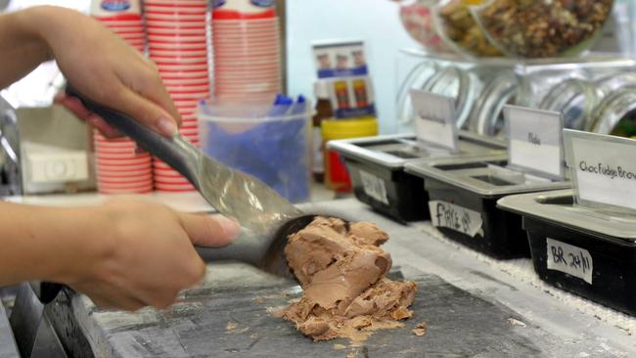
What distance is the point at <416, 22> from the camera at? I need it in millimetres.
~1708 millimetres.
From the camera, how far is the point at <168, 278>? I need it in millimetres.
~1070 millimetres.
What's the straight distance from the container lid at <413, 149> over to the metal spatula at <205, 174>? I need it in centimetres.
~30.4 centimetres.
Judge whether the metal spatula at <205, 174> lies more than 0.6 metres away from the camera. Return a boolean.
True
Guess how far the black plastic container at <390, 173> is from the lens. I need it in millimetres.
~1432 millimetres.
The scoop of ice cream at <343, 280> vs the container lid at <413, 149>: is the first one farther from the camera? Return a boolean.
False
